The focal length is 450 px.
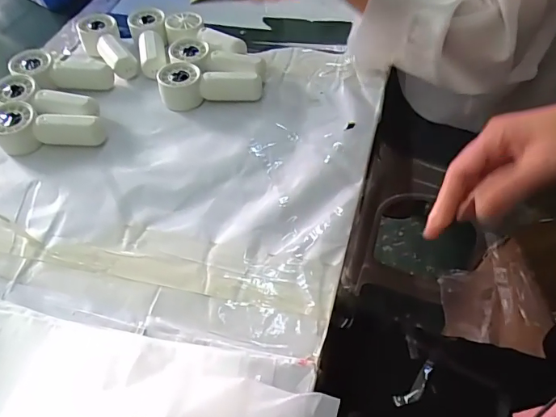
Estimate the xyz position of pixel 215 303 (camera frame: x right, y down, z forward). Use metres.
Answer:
(-0.049, 0.074, 0.353)

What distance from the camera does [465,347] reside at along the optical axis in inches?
19.40

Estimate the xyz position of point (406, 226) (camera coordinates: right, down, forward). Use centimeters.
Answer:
(36.0, 5.1, 126.8)

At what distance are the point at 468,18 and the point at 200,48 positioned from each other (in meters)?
0.290

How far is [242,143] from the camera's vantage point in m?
0.460

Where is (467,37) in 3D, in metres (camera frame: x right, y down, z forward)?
(0.189, -0.170, 0.451)

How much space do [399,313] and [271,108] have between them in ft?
2.499

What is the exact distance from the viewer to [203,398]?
0.278m

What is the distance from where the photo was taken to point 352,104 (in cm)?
49.2

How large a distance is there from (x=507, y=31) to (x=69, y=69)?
0.470 meters

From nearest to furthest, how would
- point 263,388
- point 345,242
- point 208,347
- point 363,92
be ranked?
point 263,388, point 208,347, point 345,242, point 363,92

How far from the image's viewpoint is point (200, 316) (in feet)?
1.137

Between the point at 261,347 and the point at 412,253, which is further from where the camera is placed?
the point at 412,253

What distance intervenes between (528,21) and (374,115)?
0.584 ft

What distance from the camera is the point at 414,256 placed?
126.0cm

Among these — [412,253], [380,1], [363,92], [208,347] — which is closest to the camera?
[208,347]

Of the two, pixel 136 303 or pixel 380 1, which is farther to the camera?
pixel 380 1

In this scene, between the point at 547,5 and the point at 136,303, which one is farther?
the point at 547,5

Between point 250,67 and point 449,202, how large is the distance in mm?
263

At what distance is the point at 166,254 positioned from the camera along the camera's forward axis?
38.3 centimetres

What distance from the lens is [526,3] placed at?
44.3cm

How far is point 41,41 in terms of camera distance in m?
0.673

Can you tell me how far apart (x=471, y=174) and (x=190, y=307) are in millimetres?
251
